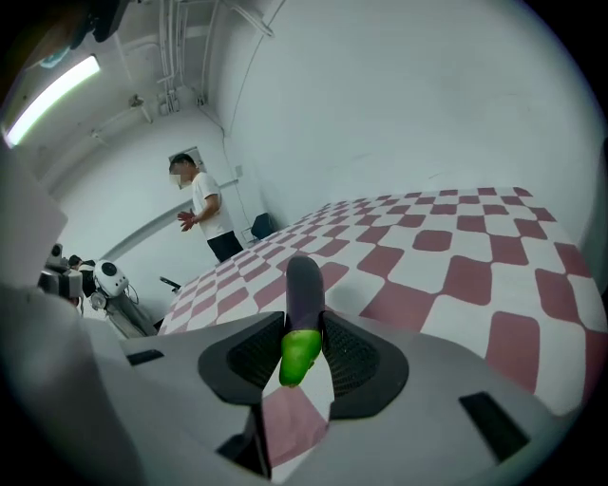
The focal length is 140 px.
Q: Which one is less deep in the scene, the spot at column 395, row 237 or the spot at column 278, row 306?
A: The spot at column 278, row 306 is closer to the camera.
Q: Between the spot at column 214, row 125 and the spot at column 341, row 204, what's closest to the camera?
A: The spot at column 341, row 204 is closer.
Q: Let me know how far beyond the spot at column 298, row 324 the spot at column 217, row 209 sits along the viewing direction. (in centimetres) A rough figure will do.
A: Roughly 101 cm.
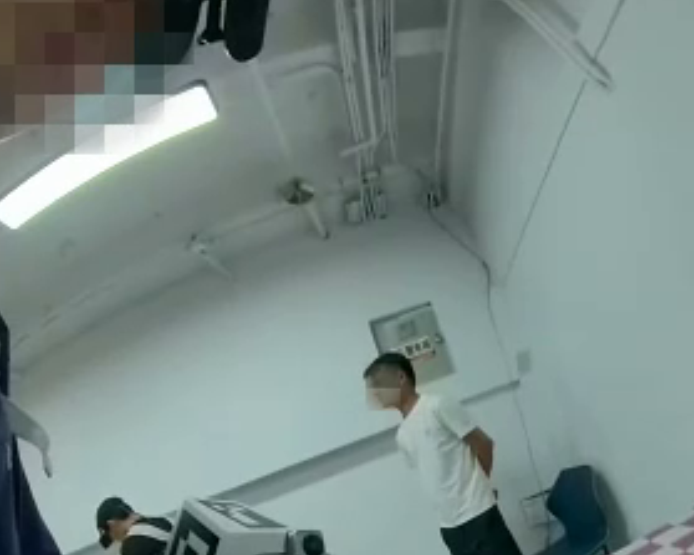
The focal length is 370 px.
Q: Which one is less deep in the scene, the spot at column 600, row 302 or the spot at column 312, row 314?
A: The spot at column 600, row 302 is closer to the camera.
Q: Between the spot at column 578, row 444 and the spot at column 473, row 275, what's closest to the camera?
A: The spot at column 578, row 444 is closer.
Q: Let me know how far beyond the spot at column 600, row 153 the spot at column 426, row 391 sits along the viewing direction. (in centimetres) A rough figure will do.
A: Roughly 135 cm.
